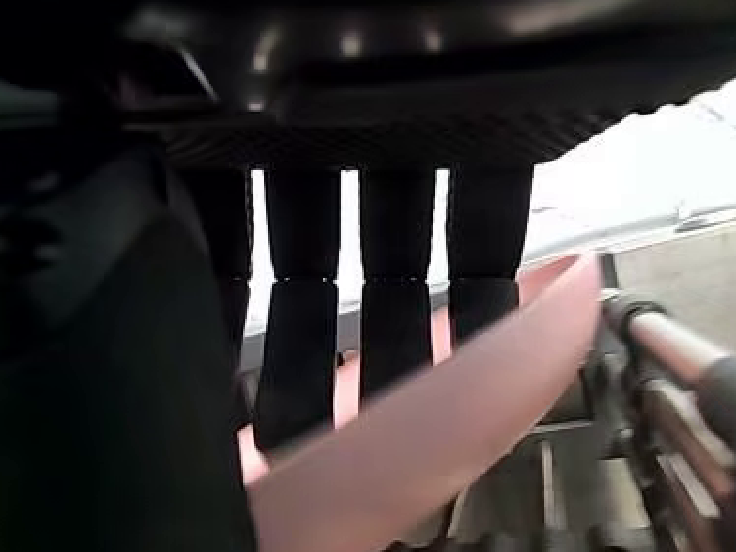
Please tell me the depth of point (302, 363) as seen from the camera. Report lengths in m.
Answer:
Point (302, 363) sits about 0.132 m away.
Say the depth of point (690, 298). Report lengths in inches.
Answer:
Close to 9.4 in.
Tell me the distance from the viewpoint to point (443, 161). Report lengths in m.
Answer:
That's 0.093 m.
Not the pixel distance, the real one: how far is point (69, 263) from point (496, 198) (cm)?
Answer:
8.7 cm or so.
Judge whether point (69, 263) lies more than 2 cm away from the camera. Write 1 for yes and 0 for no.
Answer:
1
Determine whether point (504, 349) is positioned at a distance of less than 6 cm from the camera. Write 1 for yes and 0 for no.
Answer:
0
